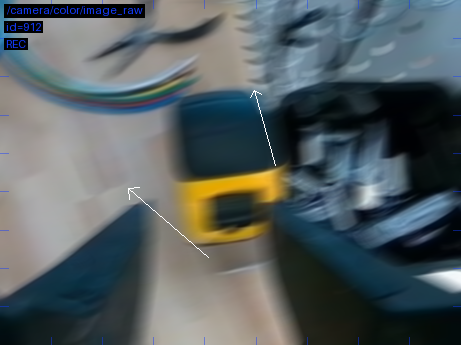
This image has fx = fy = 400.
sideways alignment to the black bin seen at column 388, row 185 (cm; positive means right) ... 12
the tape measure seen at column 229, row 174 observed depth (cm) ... 18
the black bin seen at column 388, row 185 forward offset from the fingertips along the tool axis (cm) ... 12
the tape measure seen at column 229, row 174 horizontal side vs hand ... right
